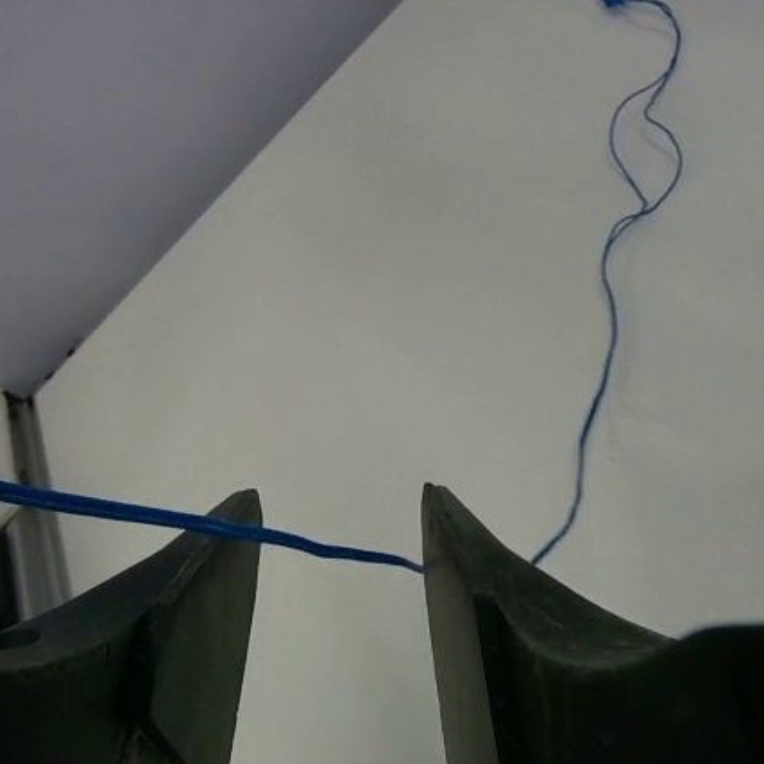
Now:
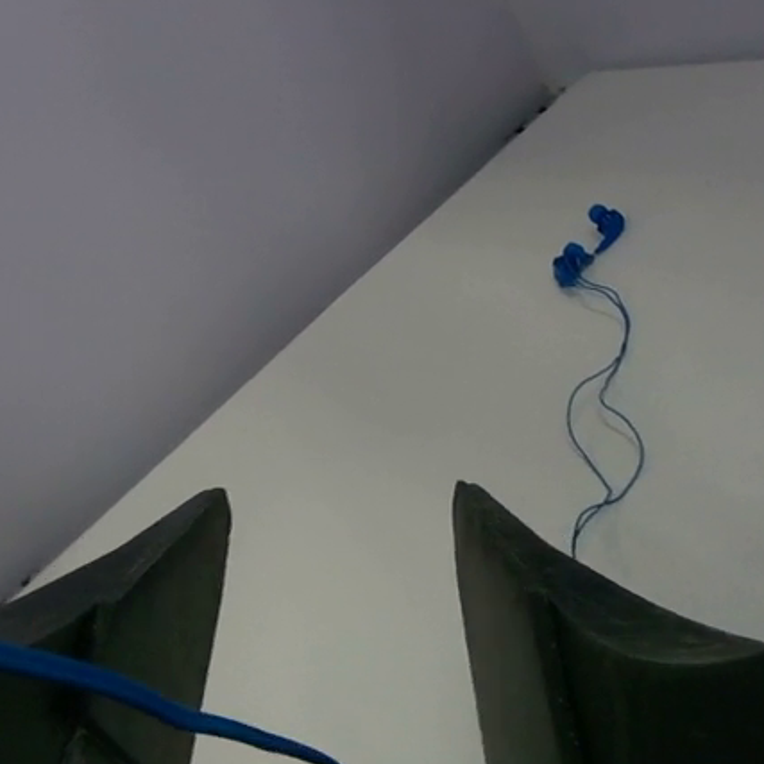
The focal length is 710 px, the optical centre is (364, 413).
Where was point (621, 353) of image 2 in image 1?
[670, 67]
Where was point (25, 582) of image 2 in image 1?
[70, 352]
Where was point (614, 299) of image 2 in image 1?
[665, 11]
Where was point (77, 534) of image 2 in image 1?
[113, 297]
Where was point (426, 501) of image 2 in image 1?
[466, 229]
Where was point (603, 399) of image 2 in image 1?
[648, 114]
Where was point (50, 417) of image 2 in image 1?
[75, 177]
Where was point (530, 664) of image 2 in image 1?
on the gripper
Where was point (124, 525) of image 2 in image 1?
[162, 281]
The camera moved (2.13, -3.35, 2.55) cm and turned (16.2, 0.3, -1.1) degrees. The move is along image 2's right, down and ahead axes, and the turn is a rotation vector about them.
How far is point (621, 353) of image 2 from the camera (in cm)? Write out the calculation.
Match in image 1: (670, 67)
Lens distortion: small
Without the rotation = (670, 67) rotated by (-16.2, -0.3, 1.1) degrees = (643, 296)
Parallax in y = 296 - 353 = -57 px
Pixels from centre = 296 - 413 = -117 px
Depth = (focal length * move down - pixels from centre * move ahead) / parallax = (710 * (-3.35) - (-117) * 2.55) / (-57) = (-2378.5 - (-298.35)) / (-57) = -2080.15 / (-57) = 36.5 cm
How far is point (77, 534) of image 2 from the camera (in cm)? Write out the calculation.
Match in image 1: (113, 297)
Lens distortion: small
Without the rotation = (113, 297) rotated by (-16.2, -0.3, 1.1) degrees = (111, 494)
Parallax in y = 494 - 534 = -40 px
Pixels from centre = 494 - 413 = 81 px
Depth = (focal length * move down - pixels from centre * move ahead) / parallax = (710 * (-3.35) - 81 * 2.55) / (-40) = (-2378.5 - 206.55) / (-40) = -2585.05 / (-40) = 64.6 cm
